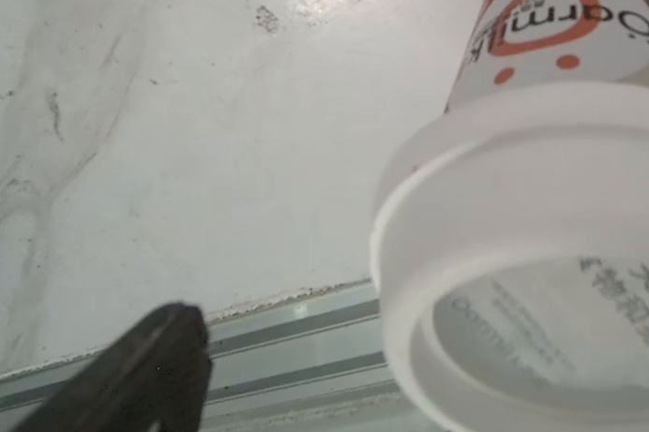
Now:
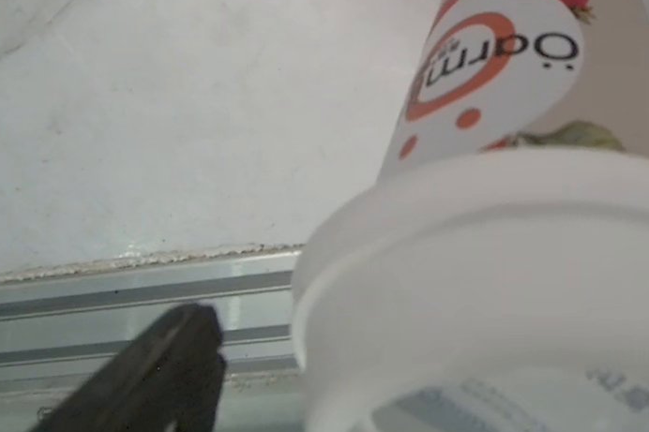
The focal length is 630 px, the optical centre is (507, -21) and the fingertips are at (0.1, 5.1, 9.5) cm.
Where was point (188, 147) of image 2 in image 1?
[230, 214]
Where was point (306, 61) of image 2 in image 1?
[293, 131]
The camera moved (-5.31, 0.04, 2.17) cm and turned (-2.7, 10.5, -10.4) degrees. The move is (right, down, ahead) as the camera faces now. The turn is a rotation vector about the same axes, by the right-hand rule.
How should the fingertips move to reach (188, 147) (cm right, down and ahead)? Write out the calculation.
In image 1: (230, 214)
Lens distortion: small
Without the rotation = (230, 214) rotated by (2.7, -10.5, 10.4) degrees = (44, 135)
Disparity in x = 44 - 188 = -144 px
Pixels from centre = 44 - 507 = -463 px
Depth = (focal length · move right - pixels from centre · move ahead) / disparity = (630 · (-5.31) - (-463) · 2.17) / (-144) = (-3345.3 - (-1004.71)) / (-144) = -2340.59 / (-144) = 16.3 cm
Right of the camera ≈ -8.2 cm
Down from the camera ≈ 4.0 cm
From the fingertips = (right, down, depth) - fingertips = (-8.2, 4.0, 16.3) - (0.1, 5.1, 9.5) = (-8.3, -1.1, 6.8) cm
Would closing now pinch that exact spot? no
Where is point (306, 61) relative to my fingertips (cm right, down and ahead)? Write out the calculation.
In image 1: (293, 131)
Lens distortion: small
Without the rotation = (293, 131) rotated by (2.7, -10.5, 10.4) degrees = (133, 57)
Disparity in x = 133 - 306 = -173 px
Pixels from centre = 133 - 507 = -374 px
Depth = (focal length · move right - pixels from centre · move ahead) / disparity = (630 · (-5.31) - (-374) · 2.17) / (-173) = (-3345.3 - (-811.58)) / (-173) = -2533.72 / (-173) = 14.6 cm
Right of the camera = (x - centre x) · depth / focal length = (306 - 507) · 14.6 / 630 = -4.7 cm
Down from the camera = (y - centre y) · depth / focal length = (61 - (-21)) · 14.6 / 630 = 1.9 cm
From the fingertips = (right, down, depth) - fingertips = (-4.7, 1.9, 14.6) - (0.1, 5.1, 9.5) = (-4.8, -3.2, 5.1) cm
Would closing now pinch that exact spot? no
